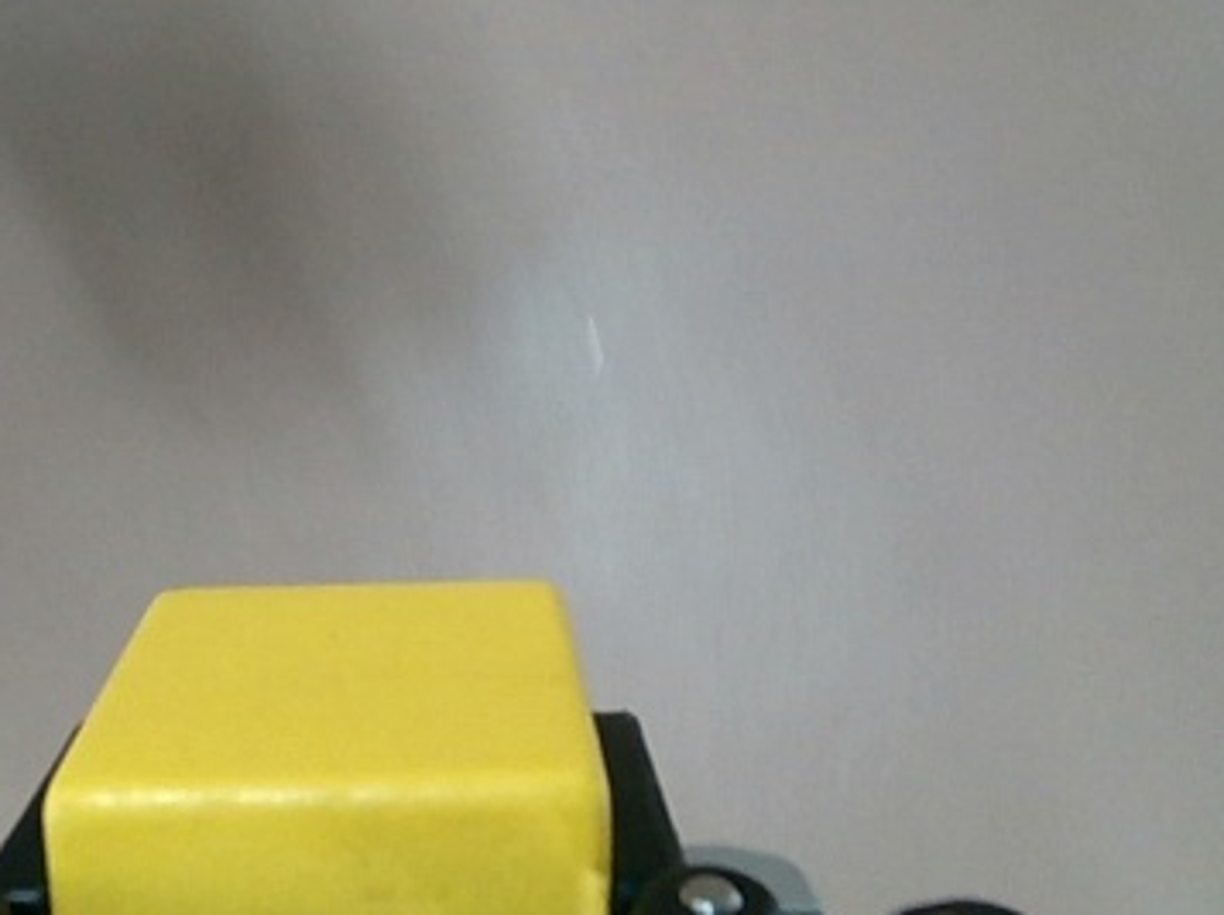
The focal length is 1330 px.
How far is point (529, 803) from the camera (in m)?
0.119
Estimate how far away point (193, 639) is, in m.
0.151
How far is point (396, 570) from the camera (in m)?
0.361
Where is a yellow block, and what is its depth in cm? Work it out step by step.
Pixel: (334, 796)
Endpoints: (49, 848), (608, 848)
Size in the image = 608 − 49 = 559 px
Actual size ≈ 5.0 cm
Distance from the camera = focal length × actual size / size in the image = 1330 × 5.0 / 559 = 11.9 cm
